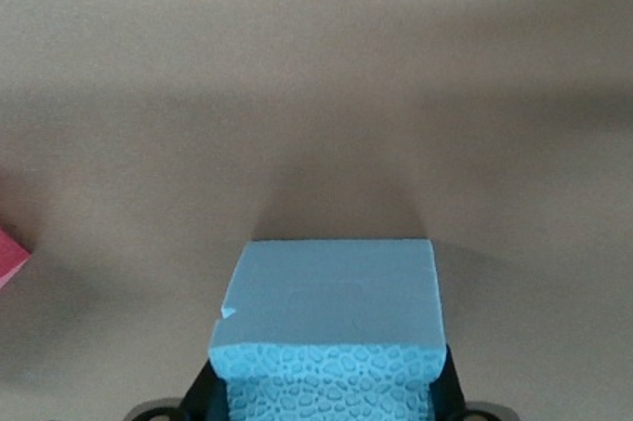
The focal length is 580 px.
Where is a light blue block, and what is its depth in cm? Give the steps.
Location: (328, 349)
Edges: (229, 383), (429, 383)
Apparent size = 429 - 229 = 200 px
Actual size: about 4.5 cm
Depth = focal length * actual size / apparent size = 580 * 4.5 / 200 = 13.1 cm
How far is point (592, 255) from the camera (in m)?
0.185
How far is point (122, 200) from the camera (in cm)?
18.0
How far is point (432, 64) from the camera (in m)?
0.168
